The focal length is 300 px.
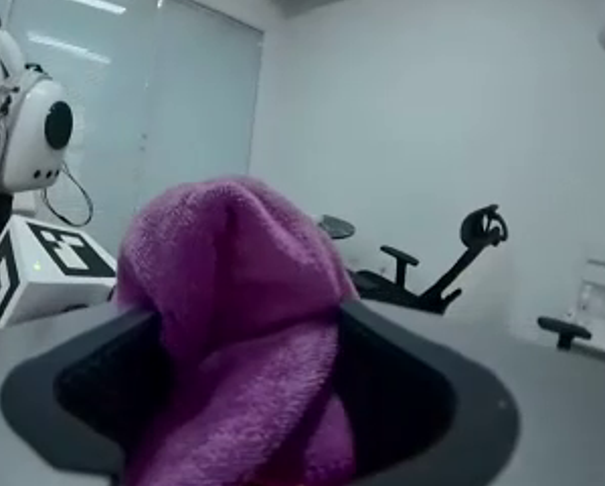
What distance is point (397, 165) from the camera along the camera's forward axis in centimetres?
207.7

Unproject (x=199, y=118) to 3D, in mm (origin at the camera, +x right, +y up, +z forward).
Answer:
(-831, 984, 2226)

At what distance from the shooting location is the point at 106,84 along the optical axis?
5.313 feet

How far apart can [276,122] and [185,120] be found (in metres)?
0.881

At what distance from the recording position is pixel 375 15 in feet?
6.372

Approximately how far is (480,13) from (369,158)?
1.275m

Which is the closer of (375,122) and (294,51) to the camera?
(375,122)

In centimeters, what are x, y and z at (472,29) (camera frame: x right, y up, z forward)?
(117.9, 129.2, 157.8)

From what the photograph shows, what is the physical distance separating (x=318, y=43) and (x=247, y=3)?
76.0cm

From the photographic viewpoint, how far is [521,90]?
4.970 ft

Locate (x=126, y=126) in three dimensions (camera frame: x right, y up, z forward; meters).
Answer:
(-1.255, 0.779, 1.834)

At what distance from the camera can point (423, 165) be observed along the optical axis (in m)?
1.973

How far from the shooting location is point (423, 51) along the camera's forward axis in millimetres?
1801

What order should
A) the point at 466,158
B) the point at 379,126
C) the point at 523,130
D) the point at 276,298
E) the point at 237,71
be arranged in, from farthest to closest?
the point at 237,71 > the point at 379,126 > the point at 466,158 > the point at 523,130 > the point at 276,298

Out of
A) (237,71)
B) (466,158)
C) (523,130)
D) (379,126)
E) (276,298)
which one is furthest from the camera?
(237,71)

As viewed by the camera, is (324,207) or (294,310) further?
(324,207)

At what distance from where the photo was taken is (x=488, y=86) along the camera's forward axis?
1.619 m

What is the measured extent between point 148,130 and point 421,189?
199.5cm

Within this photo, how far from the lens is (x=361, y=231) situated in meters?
2.343

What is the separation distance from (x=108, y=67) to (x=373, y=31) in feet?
6.653

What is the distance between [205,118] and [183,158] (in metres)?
0.390

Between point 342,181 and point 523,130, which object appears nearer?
point 523,130

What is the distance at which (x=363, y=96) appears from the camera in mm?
2133
